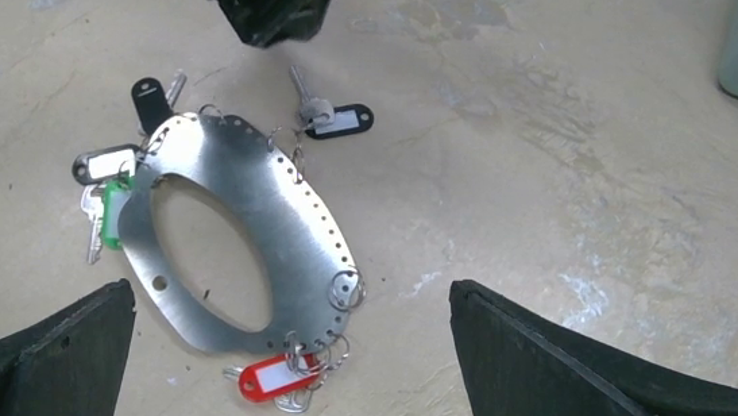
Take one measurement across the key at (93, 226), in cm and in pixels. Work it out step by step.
Physical size ≈ 5.1 cm
Opposite edges: (91, 185), (96, 261)
Size in the image = √((96 - 91)² + (261 - 185)²) = 76 px
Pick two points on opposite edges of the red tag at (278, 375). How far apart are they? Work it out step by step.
Physical size ≈ 4.6 cm
Opposite edges: (241, 388), (316, 364)
Size in the image = √((316 - 241)² + (388 - 364)²) = 79 px
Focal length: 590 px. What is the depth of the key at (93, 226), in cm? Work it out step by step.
Depth = focal length × physical size / size in the image = 590 × 5.1 / 76 = 39.6 cm
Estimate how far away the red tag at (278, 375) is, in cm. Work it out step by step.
Depth = focal length × physical size / size in the image = 590 × 4.6 / 79 = 34.4 cm
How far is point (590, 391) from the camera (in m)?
0.079
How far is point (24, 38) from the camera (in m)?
0.429
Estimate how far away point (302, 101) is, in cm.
40.7
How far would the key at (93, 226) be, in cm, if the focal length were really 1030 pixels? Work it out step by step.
Depth = focal length × physical size / size in the image = 1030 × 5.1 / 76 = 69.1 cm
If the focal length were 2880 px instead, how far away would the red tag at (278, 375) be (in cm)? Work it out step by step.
Depth = focal length × physical size / size in the image = 2880 × 4.6 / 79 = 167.7 cm
